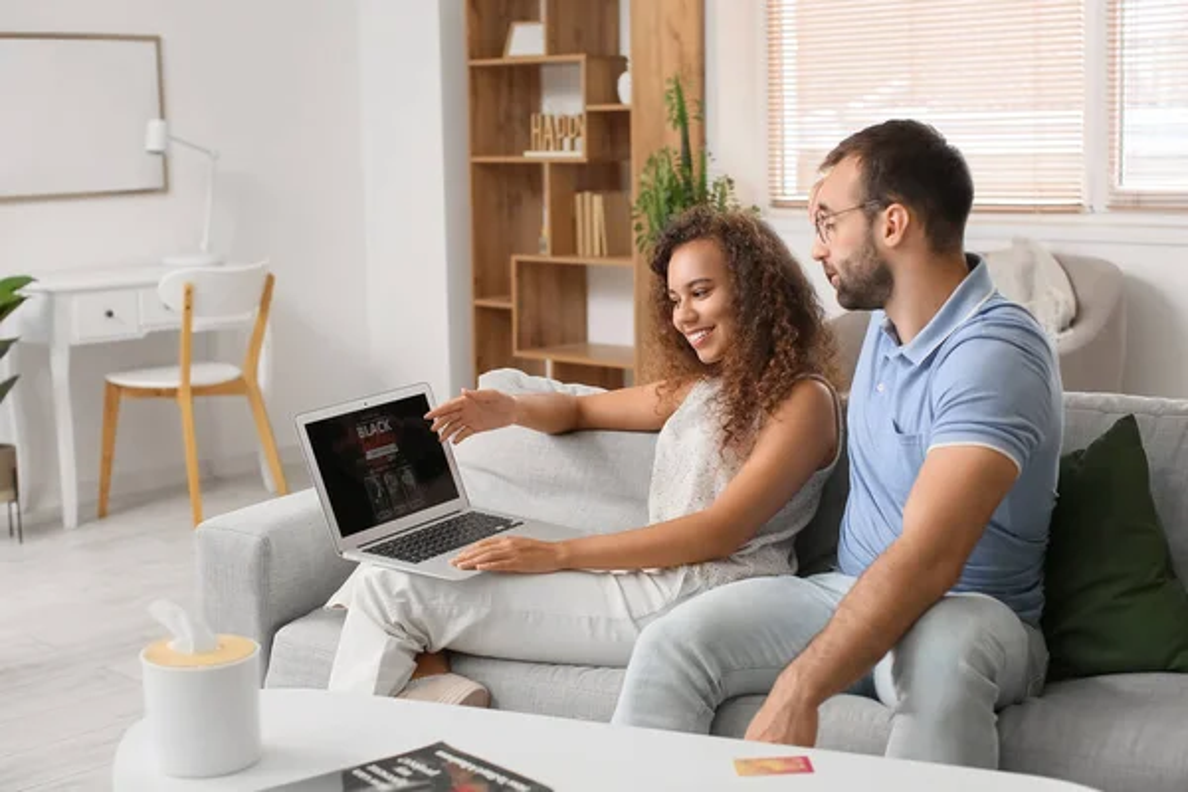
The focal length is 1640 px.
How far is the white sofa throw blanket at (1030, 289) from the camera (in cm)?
461.1
